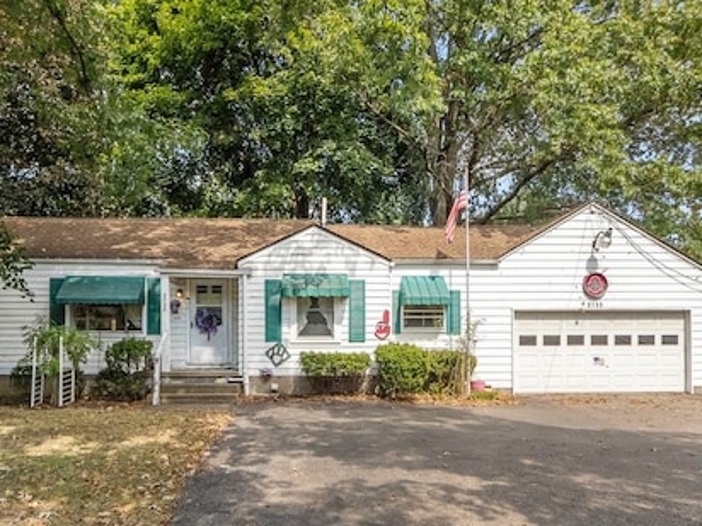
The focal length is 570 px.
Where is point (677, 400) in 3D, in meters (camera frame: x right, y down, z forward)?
(6.91, 2.97, 12.73)

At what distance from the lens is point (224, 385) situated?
458 inches

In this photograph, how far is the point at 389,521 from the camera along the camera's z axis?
4.63m

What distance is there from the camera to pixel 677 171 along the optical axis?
15746 mm

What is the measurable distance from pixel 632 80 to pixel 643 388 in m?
8.32

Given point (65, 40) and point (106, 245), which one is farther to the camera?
point (106, 245)

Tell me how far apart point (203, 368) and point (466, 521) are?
8496 mm

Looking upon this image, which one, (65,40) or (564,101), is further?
(564,101)

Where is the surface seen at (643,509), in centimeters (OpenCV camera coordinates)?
(254, 218, 517)

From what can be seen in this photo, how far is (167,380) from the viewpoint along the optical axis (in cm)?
1135

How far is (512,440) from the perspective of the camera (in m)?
8.03

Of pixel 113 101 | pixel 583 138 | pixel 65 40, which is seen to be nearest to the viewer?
pixel 65 40

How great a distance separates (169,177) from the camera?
19.7 metres

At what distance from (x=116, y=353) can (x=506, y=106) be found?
12.4 meters

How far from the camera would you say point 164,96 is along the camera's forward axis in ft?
61.9

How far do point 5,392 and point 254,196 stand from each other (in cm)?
1024

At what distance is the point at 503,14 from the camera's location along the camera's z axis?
1580 cm

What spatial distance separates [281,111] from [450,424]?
1318 centimetres

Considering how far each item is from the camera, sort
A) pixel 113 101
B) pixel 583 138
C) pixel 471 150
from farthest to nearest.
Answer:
pixel 471 150
pixel 583 138
pixel 113 101

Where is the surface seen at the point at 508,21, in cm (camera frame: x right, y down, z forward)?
(415, -646, 1590)

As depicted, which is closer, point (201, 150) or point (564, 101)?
point (564, 101)

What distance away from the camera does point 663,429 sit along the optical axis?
9178mm

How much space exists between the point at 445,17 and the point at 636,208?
8.40 meters
